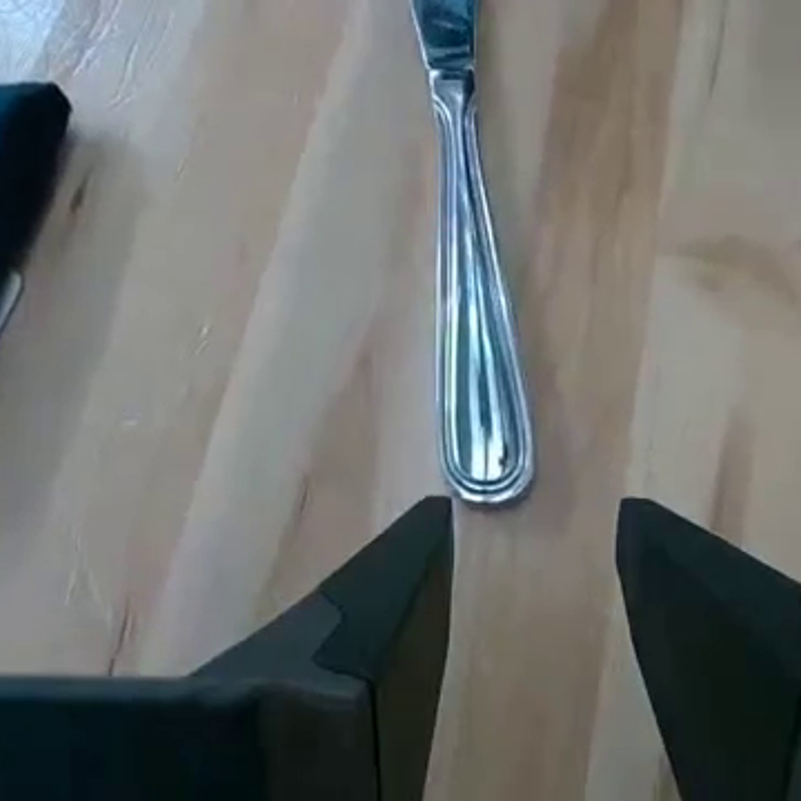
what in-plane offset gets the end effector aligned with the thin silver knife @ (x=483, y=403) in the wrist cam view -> 6 mm left; 3 mm up
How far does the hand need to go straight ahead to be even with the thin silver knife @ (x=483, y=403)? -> 51 mm
